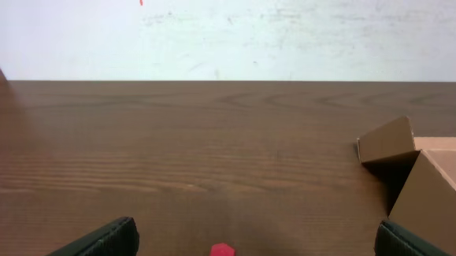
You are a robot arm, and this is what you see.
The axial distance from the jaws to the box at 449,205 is 90mm.
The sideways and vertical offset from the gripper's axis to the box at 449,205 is 157mm right and 63mm down.
